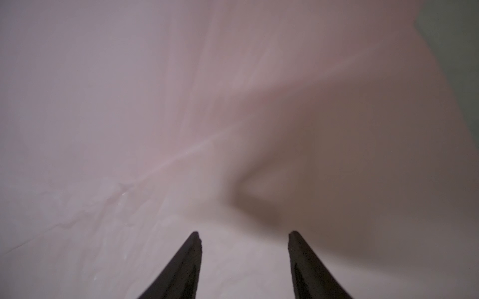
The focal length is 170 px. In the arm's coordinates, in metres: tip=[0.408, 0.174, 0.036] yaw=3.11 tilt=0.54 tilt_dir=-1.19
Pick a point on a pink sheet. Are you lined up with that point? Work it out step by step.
Pink sheet: at (243, 121)
Where the gripper would land: (250, 225)
Error right in the image ≈ -0.003 m
Error up in the image ≈ 0.066 m
Image right, in the arm's axes = (cos(yaw), sin(yaw)) = (cos(3.11), sin(3.11)) = (-1.000, 0.032)
Image up, in the arm's axes = (-sin(yaw), cos(yaw)) = (-0.032, -1.000)
Move = error right * image right + error up * image up = -0.003 * (-1.000, 0.032) + 0.066 * (-0.032, -1.000) = (0.001, -0.066) m
Goal = tip + move = (0.408, 0.174) + (0.001, -0.066) = (0.409, 0.108) m
Length of the move = sqrt(0.001^2 + (-0.066)^2) = 0.066 m
Lined up (within 0.02 m)? 0.066 >= 0.02, so no
